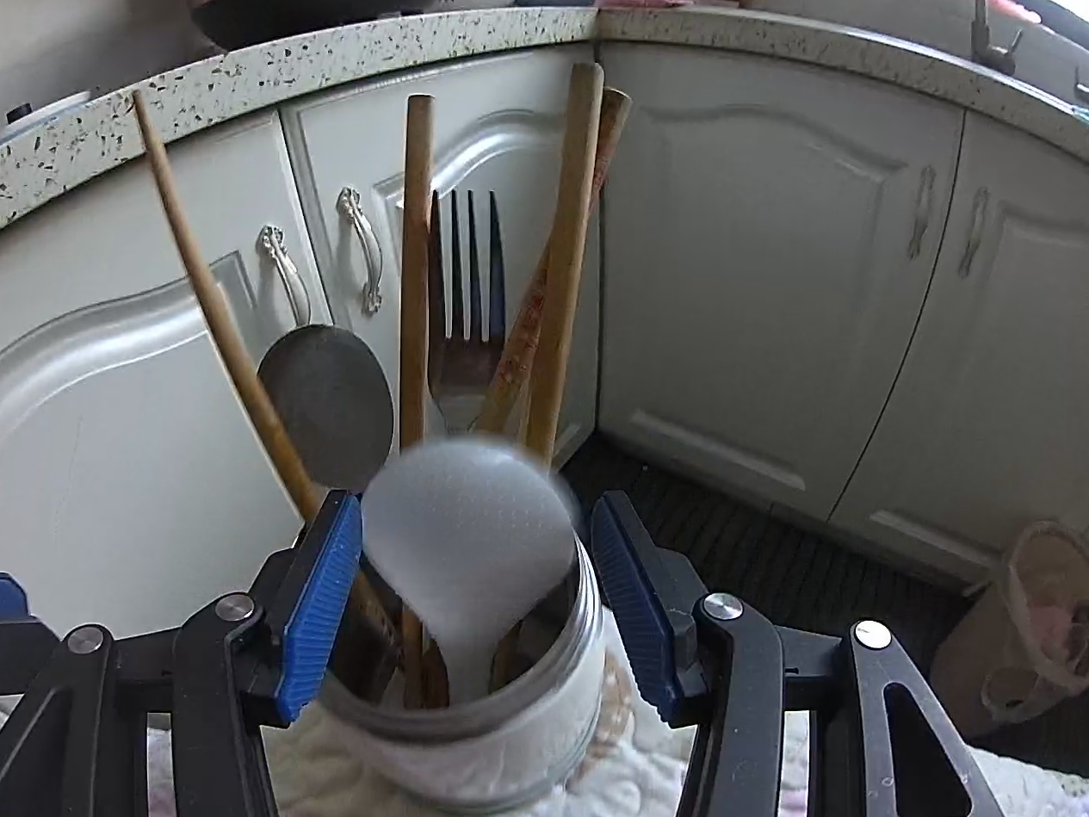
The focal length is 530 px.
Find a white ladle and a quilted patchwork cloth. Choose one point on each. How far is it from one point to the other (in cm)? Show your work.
White ladle: pixel (466, 525), depth ≈ 11.5 cm
Quilted patchwork cloth: pixel (619, 801), depth ≈ 15.6 cm
Difference in the image plane ≈ 15.4 cm
Depth difference = 15.6 - 11.5 = 4.1 cm
Total distance = √(difference in the image plane² + depth difference²) = √(15.4² + 4.1²) = 15.9 cm
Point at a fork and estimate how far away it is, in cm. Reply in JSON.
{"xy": [461, 362], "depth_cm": 14.8}
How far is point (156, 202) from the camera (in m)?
0.26
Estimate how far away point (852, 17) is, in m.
0.65
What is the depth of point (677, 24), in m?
0.46
